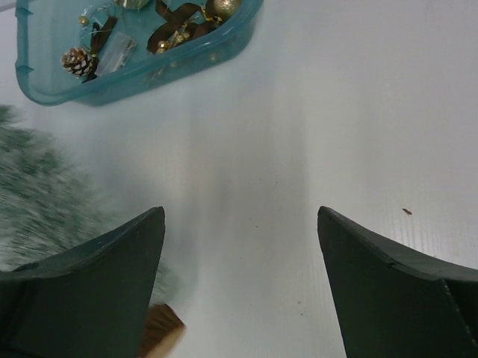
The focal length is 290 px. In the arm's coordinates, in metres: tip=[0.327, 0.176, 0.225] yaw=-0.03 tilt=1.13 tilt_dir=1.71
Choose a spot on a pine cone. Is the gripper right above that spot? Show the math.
Pine cone: pixel (77, 61)
Going straight down, the gripper lands at: (297, 229)
Error right in the image ≈ -0.323 m
Error up in the image ≈ 0.264 m
Image right, in the arm's axes = (cos(yaw), sin(yaw)) = (cos(-0.03), sin(-0.03)) = (1.000, -0.030)
Image up, in the arm's axes = (-sin(yaw), cos(yaw)) = (0.030, 1.000)
Move = error right × image right + error up × image up = -0.323 × (1.000, -0.030) + 0.264 × (0.030, 1.000) = (-0.315, 0.274) m
New position = tip + move = (0.327, 0.176) + (-0.315, 0.274) = (0.012, 0.450) m
Distance to move = √((-0.315)² + 0.274²) = 0.417 m
Lined up (within 0.02 m)? 0.417 ≥ 0.02, so no
